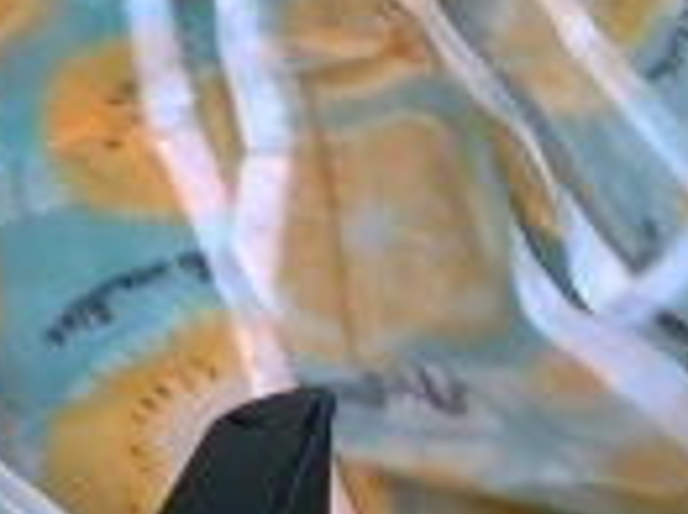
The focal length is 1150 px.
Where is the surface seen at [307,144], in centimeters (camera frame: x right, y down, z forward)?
(-0.6, -2.0, 21.2)

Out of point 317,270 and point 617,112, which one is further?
point 617,112

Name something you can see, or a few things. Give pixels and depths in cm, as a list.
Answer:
- bag (438, 207): 20.1 cm

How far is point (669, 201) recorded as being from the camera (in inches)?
8.88

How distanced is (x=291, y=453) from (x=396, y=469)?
86 millimetres

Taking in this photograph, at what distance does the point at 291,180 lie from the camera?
209 mm

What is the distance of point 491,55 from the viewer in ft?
0.846

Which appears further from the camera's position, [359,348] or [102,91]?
[102,91]

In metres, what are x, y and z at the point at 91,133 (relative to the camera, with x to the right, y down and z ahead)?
(-0.047, -0.023, 0.228)

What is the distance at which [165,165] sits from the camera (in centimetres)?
21.8

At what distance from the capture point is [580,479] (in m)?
0.170

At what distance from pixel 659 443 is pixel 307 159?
81mm

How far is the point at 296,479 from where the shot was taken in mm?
88

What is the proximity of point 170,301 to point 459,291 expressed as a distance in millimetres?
50

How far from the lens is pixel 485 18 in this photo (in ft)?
0.874

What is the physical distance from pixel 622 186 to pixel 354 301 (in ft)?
0.230

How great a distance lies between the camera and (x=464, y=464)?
173mm
